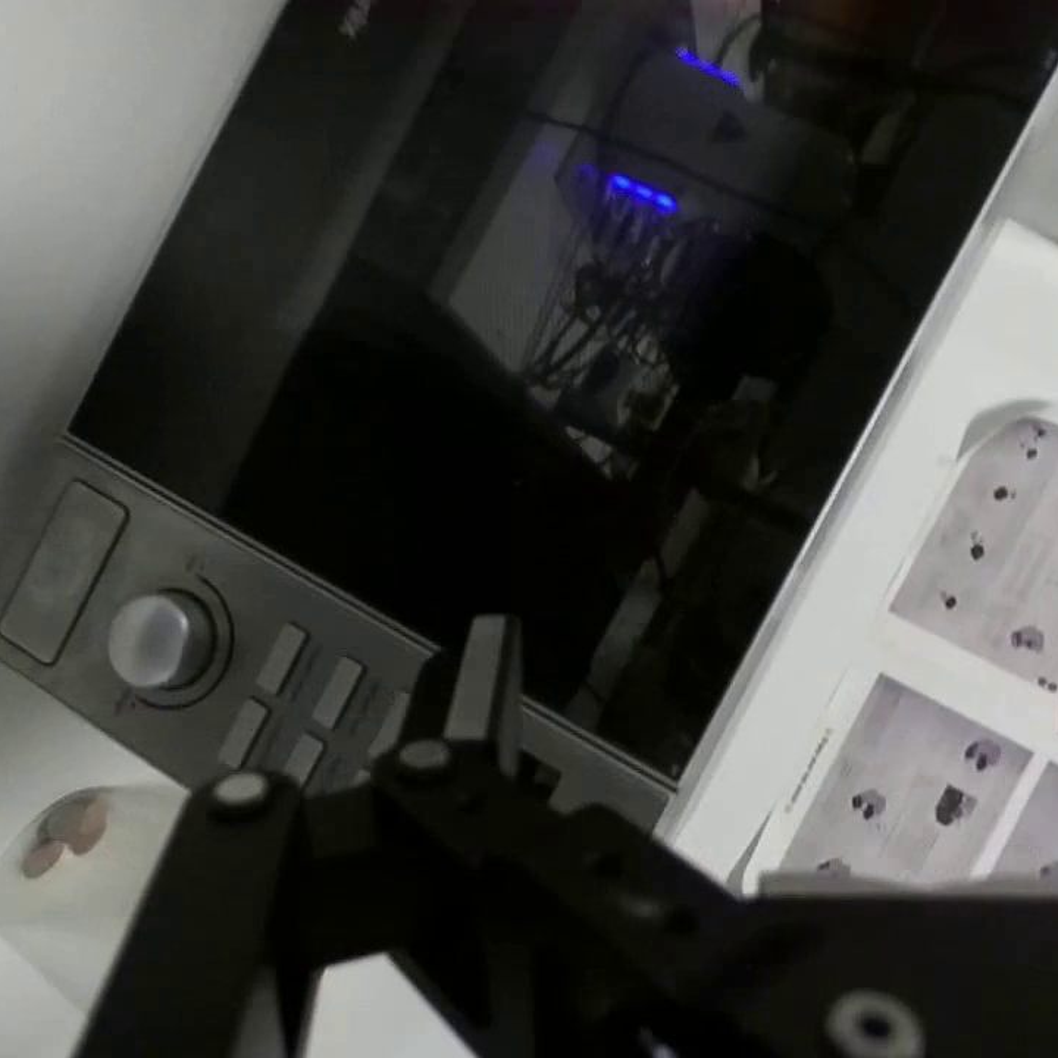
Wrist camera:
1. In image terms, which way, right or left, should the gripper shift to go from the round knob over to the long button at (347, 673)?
Right
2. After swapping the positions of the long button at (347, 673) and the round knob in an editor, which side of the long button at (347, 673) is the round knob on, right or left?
Right
